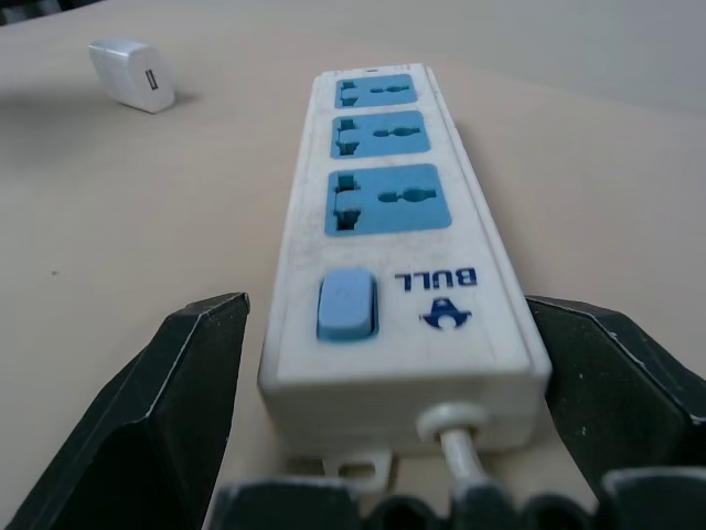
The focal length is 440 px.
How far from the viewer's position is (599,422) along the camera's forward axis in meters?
0.070

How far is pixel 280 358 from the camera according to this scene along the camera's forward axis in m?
0.083

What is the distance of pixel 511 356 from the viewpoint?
0.079m

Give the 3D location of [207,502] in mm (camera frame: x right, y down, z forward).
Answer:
(-23, 40, 73)

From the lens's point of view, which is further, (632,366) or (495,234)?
(495,234)

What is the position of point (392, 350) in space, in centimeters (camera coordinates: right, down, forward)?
(0.8, 1.6, 8.2)

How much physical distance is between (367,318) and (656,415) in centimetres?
4.8

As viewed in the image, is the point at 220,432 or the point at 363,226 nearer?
the point at 220,432

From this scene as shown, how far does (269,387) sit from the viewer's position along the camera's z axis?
8.0cm

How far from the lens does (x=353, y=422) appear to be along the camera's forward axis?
0.285 feet

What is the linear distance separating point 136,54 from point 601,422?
282 millimetres

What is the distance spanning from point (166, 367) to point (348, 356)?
32mm

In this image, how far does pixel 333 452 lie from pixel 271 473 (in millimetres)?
15

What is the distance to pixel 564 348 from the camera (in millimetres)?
80

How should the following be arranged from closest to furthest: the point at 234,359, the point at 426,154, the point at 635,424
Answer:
the point at 635,424 < the point at 234,359 < the point at 426,154

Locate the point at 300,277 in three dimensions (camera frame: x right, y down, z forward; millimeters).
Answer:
(-11, 3, 99)

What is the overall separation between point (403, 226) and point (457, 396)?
4.5cm

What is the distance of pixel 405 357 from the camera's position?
0.081m

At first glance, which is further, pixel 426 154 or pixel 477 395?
pixel 426 154

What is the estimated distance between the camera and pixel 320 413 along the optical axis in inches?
3.33

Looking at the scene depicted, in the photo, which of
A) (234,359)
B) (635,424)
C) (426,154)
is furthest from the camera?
(426,154)

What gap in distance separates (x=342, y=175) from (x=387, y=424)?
2.85 inches

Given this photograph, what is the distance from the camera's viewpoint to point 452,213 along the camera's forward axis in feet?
0.366
